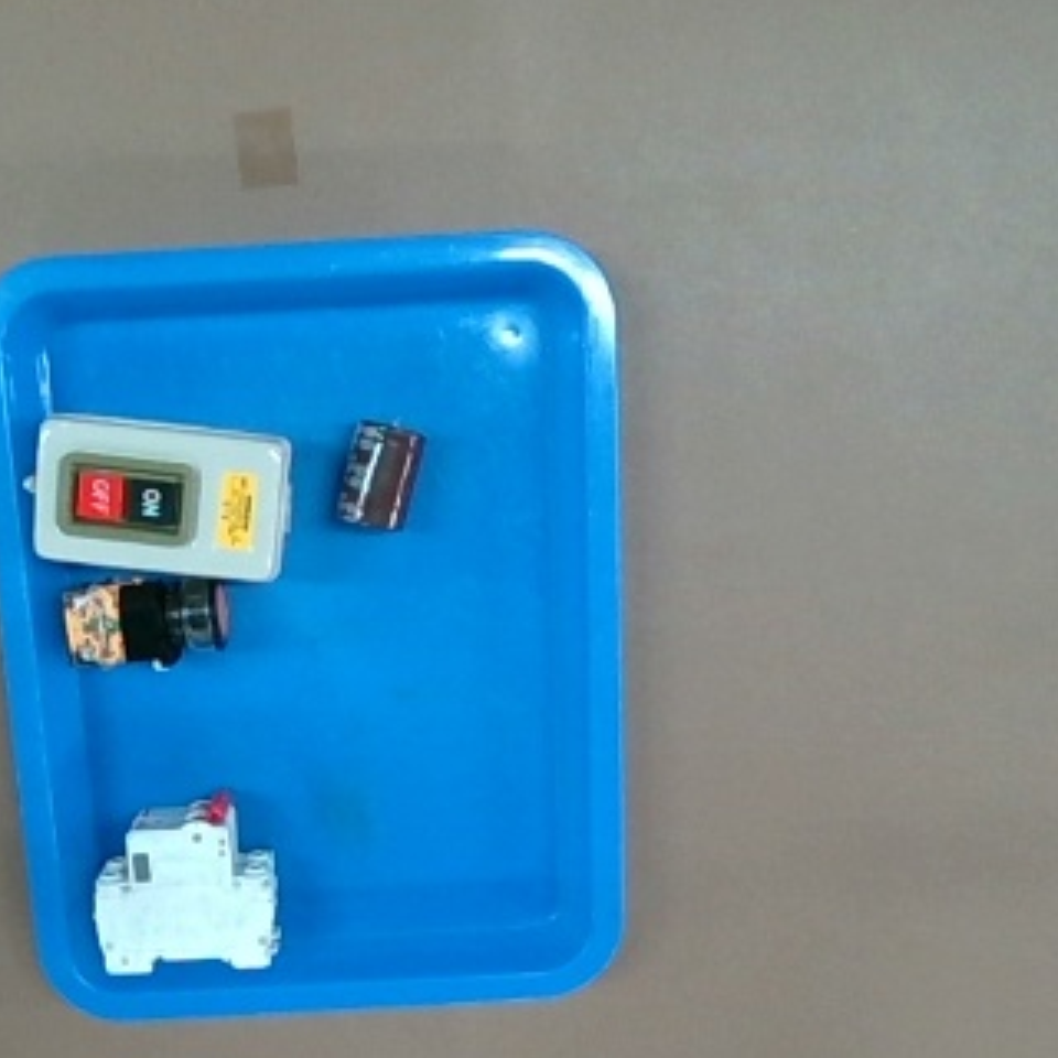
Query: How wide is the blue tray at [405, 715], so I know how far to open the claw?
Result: The blue tray at [405, 715]: about 26.0 centimeters.
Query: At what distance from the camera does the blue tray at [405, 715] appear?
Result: That's 58.4 centimeters.
